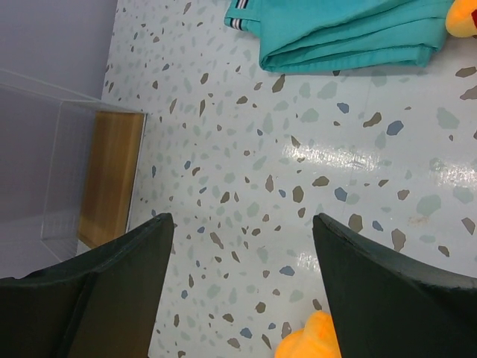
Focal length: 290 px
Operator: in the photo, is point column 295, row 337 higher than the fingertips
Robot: No.
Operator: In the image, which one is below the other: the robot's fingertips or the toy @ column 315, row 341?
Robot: The toy @ column 315, row 341.
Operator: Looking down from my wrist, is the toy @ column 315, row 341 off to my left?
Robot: No.
